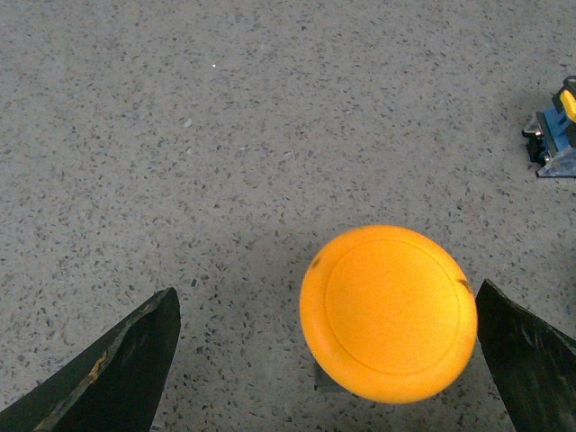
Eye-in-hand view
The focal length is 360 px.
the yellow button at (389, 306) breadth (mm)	37
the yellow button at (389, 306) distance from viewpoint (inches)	2.9
